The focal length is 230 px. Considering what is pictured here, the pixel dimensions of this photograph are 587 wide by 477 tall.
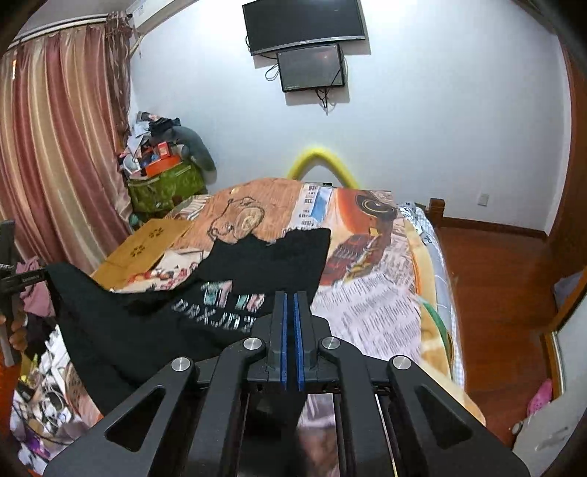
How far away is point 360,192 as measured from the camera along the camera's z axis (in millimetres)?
794

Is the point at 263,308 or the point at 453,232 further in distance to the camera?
the point at 453,232

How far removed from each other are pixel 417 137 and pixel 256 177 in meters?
1.223

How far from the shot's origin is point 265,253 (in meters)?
0.556

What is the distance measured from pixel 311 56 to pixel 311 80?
161mm

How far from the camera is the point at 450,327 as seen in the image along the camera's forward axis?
1.275 feet

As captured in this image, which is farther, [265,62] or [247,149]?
[247,149]

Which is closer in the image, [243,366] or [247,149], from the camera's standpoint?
[243,366]

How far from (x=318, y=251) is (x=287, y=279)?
10.1 centimetres

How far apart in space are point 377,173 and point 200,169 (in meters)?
1.424

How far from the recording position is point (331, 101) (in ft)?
4.096

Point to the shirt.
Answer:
(146, 331)

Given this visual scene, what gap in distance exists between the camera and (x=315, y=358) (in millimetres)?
71

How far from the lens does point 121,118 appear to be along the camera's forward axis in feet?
4.710

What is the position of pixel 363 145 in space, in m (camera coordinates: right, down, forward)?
(0.458, -0.611, 1.358)

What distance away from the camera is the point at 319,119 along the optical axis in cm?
134.5

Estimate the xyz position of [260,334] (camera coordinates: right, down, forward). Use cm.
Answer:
(-1.3, 3.8, 8.5)

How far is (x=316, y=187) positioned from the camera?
0.838 metres
